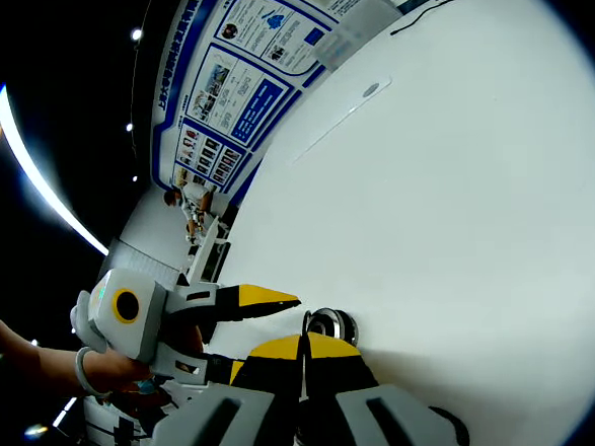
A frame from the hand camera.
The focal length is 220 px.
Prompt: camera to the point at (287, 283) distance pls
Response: 25.2 cm

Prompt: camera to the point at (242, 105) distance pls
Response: 221.4 cm

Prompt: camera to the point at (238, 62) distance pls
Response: 171.3 cm

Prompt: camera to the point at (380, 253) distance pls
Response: 15.4 cm

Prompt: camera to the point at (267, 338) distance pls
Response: 22.8 cm

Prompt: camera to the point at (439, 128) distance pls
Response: 15.1 cm

